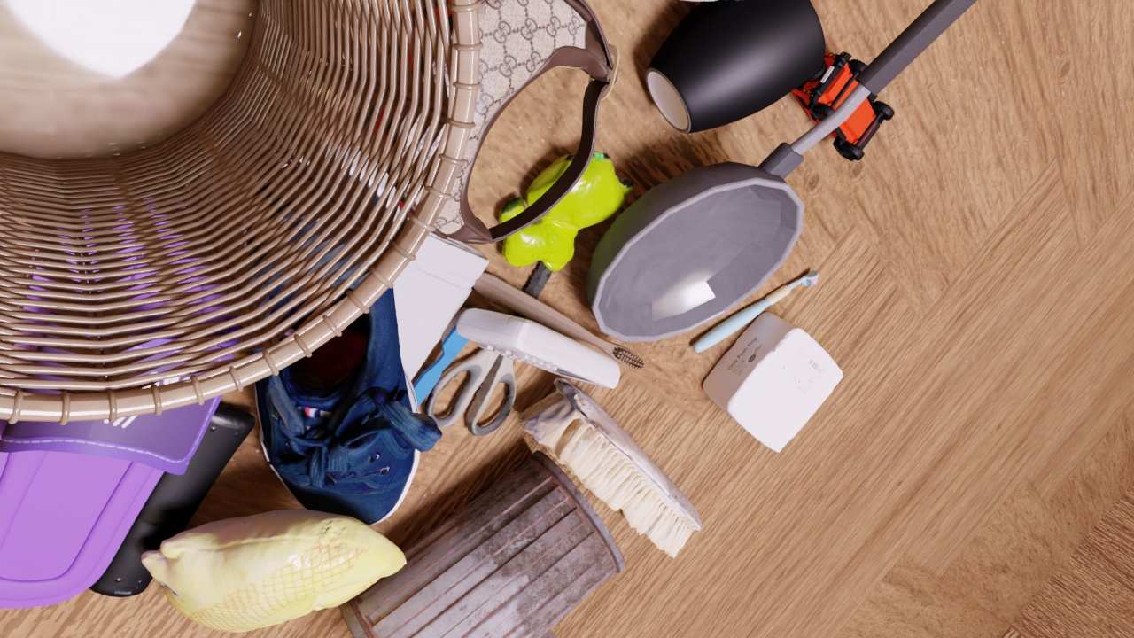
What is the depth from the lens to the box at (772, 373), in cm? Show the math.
Opposite edges: (810, 336), (735, 421)
True span parallel to the image plane ~ 11.5 cm
Span in pixels = sqrt((810 - 735)**2 + (421 - 336)**2) = 113 px
Focal length ~ 810 px
Distance from the camera = focal length * true span / span in pixels = 810 * 11.5 / 113 = 82.4 cm
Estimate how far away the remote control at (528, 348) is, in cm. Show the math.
Opposite edges: (459, 316), (620, 375)
True span parallel to the image plane ~ 12.5 cm
Span in pixels = sqrt((620 - 459)**2 + (375 - 316)**2) = 171 px
Distance from the camera = focal length * true span / span in pixels = 810 * 12.5 / 171 = 59.2 cm
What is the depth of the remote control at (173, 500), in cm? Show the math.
Opposite edges: (237, 406), (110, 595)
True span parallel to the image plane ~ 14.5 cm
Span in pixels = sqrt((237 - 110)**2 + (595 - 406)**2) = 228 px
Distance from the camera = focal length * true span / span in pixels = 810 * 14.5 / 228 = 51.5 cm
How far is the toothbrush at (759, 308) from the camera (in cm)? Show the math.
Opposite edges: (692, 349), (819, 272)
True span parallel to the image plane ~ 14.1 cm
Span in pixels = sqrt((819 - 692)**2 + (349 - 272)**2) = 149 px
Distance from the camera = focal length * true span / span in pixels = 810 * 14.1 / 149 = 76.7 cm
